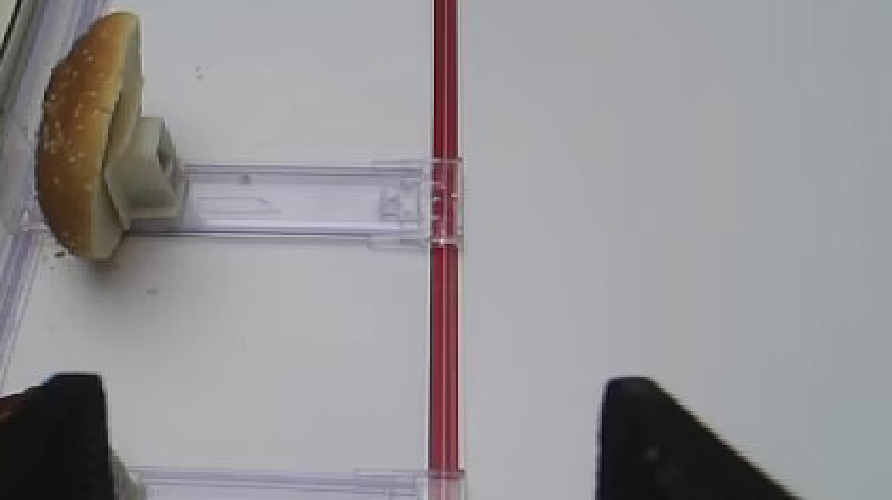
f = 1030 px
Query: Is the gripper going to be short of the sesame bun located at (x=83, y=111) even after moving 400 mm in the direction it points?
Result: nope
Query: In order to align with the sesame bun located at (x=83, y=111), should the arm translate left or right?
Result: left
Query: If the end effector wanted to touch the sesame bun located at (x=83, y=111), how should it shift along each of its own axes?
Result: left by 88 mm / down by 34 mm / forward by 226 mm
